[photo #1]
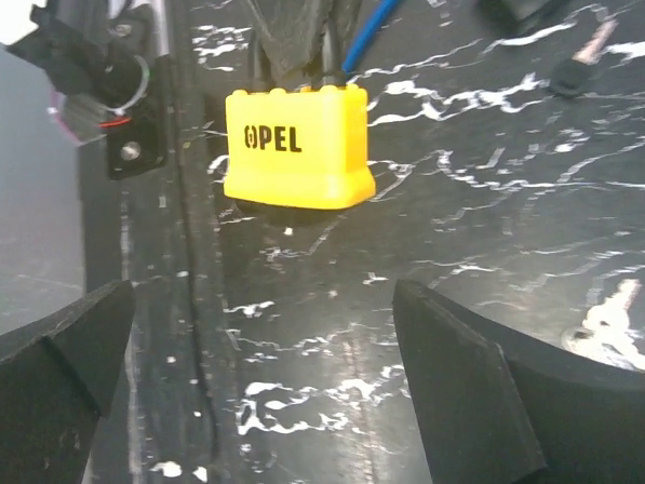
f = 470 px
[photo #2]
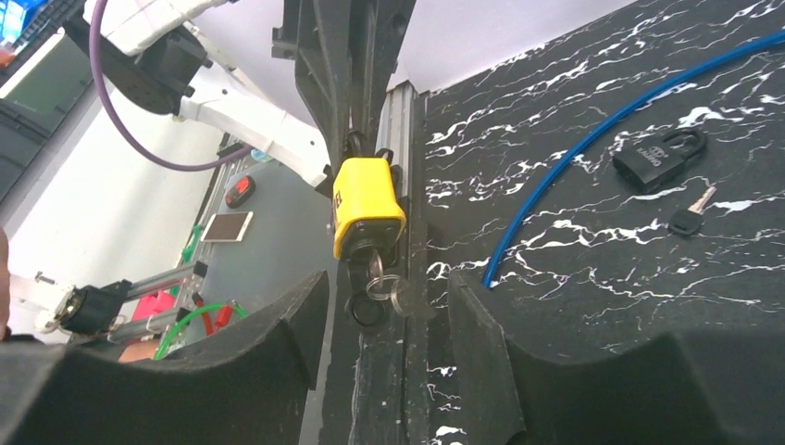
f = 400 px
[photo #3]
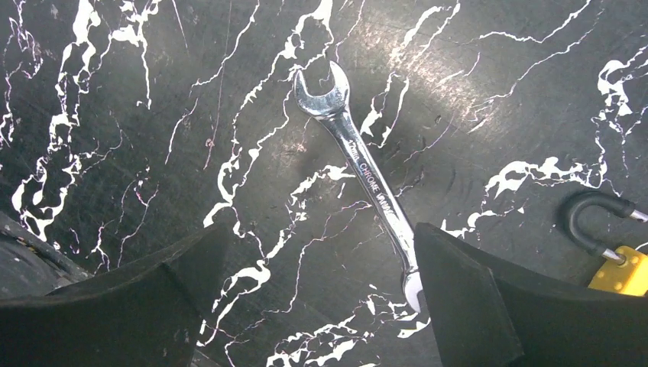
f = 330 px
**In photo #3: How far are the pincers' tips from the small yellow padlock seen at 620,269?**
around 187 mm

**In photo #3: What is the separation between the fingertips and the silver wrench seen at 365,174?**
around 77 mm

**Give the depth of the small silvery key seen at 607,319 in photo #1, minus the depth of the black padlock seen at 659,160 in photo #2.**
-134 mm

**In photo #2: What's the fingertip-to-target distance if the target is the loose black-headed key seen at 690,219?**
around 402 mm

